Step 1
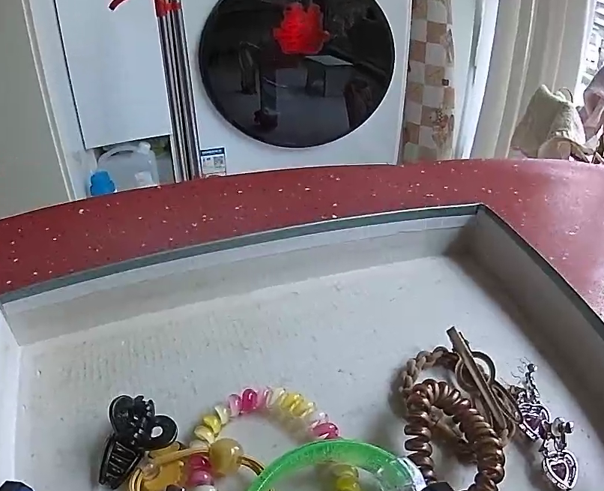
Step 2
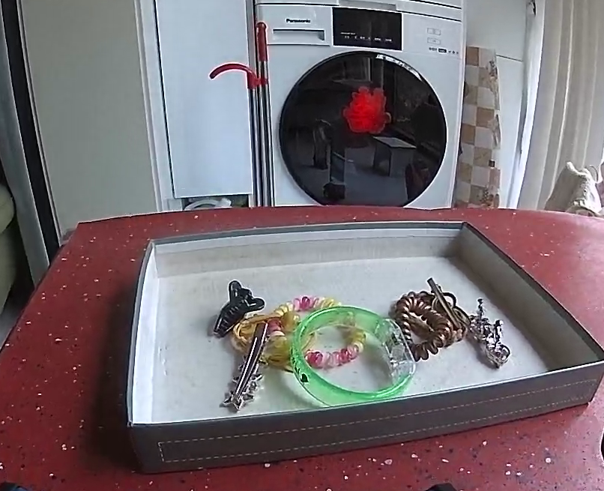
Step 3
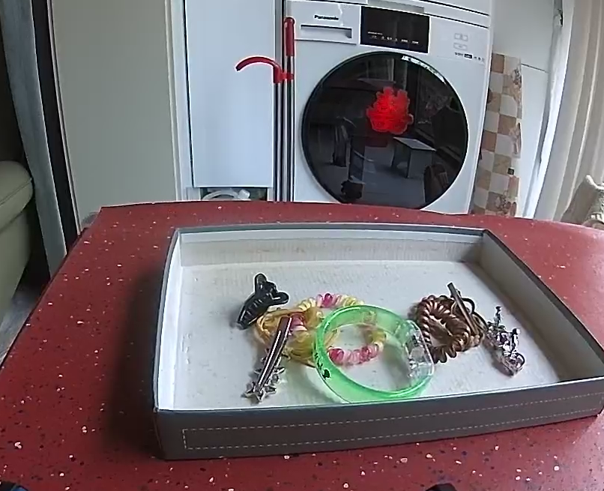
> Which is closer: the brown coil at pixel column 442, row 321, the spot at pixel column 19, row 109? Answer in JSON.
{"answer": "brown coil at pixel column 442, row 321"}
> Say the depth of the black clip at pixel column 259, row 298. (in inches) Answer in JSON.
{"answer_in": 12.3}
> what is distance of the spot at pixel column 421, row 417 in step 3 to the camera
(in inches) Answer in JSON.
{"answer_in": 8.6}
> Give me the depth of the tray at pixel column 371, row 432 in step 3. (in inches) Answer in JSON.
{"answer_in": 8.6}
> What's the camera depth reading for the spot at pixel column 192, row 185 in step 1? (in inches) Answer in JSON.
{"answer_in": 14.1}
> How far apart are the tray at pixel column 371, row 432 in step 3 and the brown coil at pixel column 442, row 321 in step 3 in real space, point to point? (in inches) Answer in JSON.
{"answer_in": 4.9}
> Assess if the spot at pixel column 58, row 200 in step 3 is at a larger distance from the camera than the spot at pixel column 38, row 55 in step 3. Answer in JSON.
{"answer": true}
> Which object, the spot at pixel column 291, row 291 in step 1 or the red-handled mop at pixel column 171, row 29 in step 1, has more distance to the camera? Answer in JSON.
{"answer": "red-handled mop at pixel column 171, row 29 in step 1"}
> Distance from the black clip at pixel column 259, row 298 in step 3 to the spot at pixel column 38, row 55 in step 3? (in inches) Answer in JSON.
{"answer_in": 35.2}
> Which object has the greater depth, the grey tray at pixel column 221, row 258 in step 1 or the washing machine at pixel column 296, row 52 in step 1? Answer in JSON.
{"answer": "washing machine"}
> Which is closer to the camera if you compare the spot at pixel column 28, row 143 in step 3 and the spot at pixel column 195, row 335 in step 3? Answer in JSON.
{"answer": "spot at pixel column 195, row 335 in step 3"}
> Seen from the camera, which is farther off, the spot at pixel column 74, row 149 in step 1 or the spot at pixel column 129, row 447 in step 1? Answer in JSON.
{"answer": "spot at pixel column 74, row 149 in step 1"}
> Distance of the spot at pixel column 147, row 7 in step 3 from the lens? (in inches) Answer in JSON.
{"answer_in": 32.9}
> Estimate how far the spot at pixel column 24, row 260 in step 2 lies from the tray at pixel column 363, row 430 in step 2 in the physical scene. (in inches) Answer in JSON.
{"answer_in": 47.0}
